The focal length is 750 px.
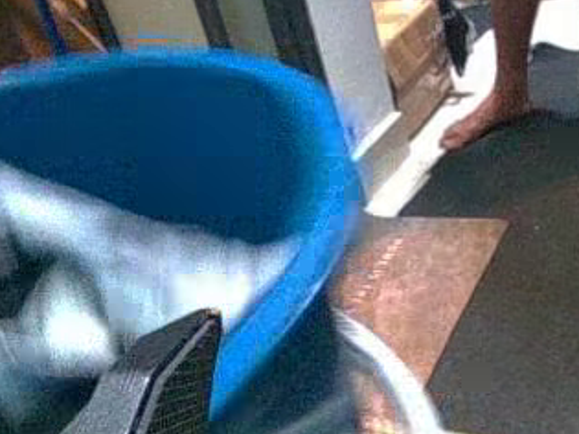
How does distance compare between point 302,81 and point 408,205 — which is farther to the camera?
point 408,205

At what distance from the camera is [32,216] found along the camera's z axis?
34.0 cm

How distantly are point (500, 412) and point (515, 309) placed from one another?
0.17 m

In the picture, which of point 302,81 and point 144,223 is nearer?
point 302,81

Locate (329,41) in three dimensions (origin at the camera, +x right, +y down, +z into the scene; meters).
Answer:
(0.066, -0.278, 1.188)

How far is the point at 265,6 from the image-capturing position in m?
1.11

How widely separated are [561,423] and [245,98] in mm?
592

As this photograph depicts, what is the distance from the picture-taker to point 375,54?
129.6 centimetres

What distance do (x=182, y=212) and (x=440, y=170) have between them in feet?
3.09

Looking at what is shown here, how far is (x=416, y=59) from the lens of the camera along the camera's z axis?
144.3 centimetres

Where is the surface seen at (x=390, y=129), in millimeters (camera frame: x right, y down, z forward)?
(183, -158, 1336)

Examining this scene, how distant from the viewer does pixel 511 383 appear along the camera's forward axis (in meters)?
0.84

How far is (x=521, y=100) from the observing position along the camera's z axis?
1369 mm

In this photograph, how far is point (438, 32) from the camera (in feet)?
4.97

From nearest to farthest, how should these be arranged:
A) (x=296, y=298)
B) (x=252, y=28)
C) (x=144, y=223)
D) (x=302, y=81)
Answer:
(x=296, y=298) → (x=302, y=81) → (x=144, y=223) → (x=252, y=28)

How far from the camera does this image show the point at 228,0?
1076mm

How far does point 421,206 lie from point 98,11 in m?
0.59

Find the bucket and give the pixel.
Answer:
[188, 153]
